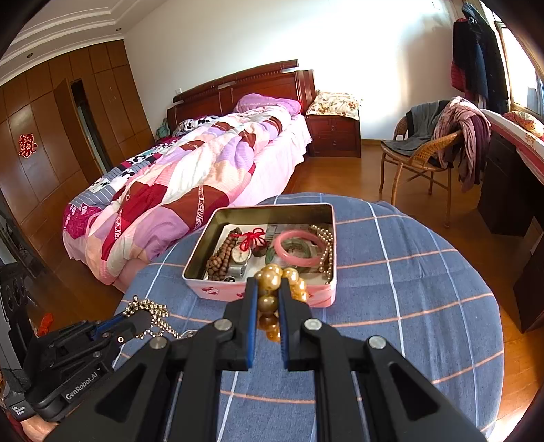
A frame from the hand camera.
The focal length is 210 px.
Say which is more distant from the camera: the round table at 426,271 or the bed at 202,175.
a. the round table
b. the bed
b. the bed

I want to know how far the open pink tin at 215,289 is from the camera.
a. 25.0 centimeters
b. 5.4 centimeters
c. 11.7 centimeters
a. 25.0 centimeters

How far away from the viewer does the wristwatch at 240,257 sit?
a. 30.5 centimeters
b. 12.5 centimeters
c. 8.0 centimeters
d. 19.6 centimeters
a. 30.5 centimeters

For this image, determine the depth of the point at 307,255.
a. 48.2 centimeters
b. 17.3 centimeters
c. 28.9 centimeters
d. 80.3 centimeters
c. 28.9 centimeters

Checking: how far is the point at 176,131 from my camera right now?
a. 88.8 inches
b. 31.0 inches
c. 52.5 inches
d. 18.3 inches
a. 88.8 inches

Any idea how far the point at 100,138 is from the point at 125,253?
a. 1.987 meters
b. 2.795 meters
b. 2.795 meters

